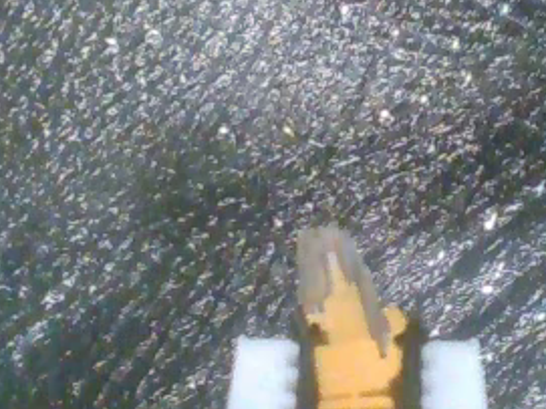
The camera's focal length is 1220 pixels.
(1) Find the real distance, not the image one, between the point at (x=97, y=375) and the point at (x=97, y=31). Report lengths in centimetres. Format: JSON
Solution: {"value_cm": 10.5}
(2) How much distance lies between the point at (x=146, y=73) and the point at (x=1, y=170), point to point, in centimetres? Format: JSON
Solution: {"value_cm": 5.2}
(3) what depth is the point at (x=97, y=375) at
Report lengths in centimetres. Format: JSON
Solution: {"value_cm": 37.9}
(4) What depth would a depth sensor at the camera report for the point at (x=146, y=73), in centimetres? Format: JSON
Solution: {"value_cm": 38.2}
